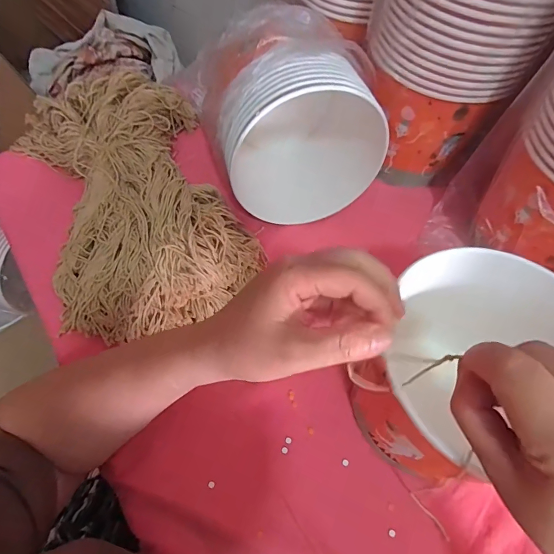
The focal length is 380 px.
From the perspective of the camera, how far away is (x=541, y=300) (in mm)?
295

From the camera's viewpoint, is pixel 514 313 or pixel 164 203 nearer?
pixel 514 313

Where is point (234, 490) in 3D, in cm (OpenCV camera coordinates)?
(-3.7, 18.2, 31.1)

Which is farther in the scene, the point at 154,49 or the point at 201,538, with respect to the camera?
the point at 154,49

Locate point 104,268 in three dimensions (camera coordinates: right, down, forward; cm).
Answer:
(-17.5, -0.9, 37.1)

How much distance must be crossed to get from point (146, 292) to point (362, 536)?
286 mm

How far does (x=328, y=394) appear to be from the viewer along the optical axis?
0.36m

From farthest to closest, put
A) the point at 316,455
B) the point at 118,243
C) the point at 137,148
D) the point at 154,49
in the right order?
1. the point at 154,49
2. the point at 137,148
3. the point at 118,243
4. the point at 316,455

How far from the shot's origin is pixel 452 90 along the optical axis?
1.308ft

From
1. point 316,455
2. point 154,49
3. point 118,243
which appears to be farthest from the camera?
point 154,49

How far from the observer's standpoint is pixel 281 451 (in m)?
0.33

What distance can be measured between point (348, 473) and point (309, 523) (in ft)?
0.17

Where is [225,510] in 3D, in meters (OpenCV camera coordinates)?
(-0.043, 0.194, 0.303)

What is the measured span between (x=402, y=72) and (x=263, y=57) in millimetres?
148

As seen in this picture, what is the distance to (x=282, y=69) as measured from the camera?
1.185 feet

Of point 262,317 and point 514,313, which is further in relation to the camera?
point 514,313

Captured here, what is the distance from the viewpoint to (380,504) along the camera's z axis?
31.7 centimetres

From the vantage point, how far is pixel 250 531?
0.30 m

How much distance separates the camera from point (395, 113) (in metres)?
0.44

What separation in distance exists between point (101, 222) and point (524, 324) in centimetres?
40.1

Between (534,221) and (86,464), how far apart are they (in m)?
0.45

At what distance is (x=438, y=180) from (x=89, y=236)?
43.6 centimetres

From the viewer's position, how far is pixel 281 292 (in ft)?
0.69
